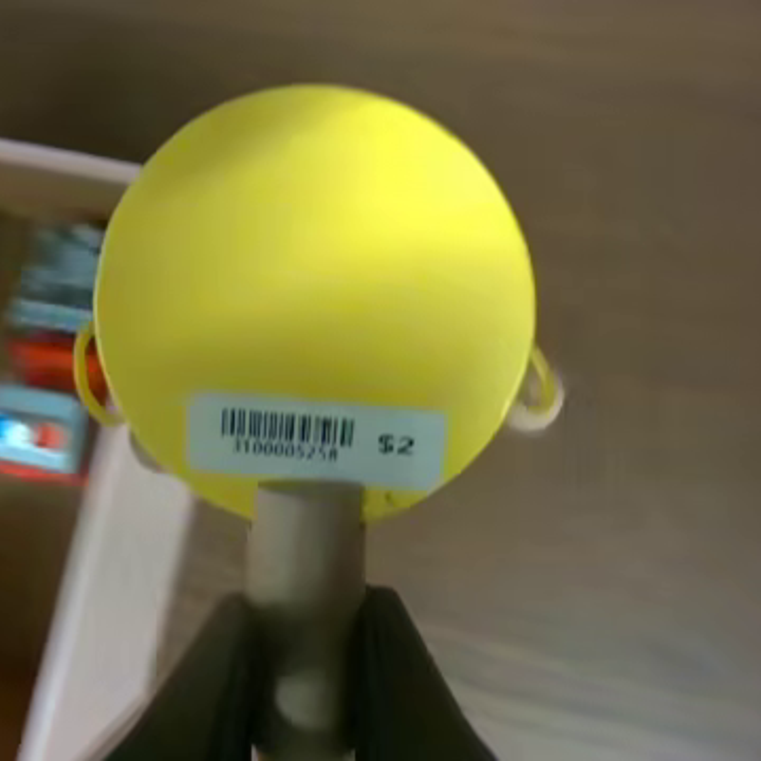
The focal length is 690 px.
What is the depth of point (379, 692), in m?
0.062
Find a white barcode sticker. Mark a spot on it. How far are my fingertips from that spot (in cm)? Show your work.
Where the fingertips would meet: pixel (284, 630), depth ≈ 9.5 cm
White barcode sticker: pixel (271, 436), depth ≈ 8.0 cm
Ahead = object depth - fingertip depth = 8.0 - 9.5 = -1.5 cm
Right of the fingertips ≈ -0.1 cm
Down from the fingertips ≈ -2.8 cm
Straight-line distance = sqrt(ahead^2 + right^2 + down^2) = sqrt((-1.5)^2 + (-0.1)^2 + (-2.8)^2) = 3.2 cm
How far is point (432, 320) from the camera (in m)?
0.081
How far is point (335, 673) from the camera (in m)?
0.070
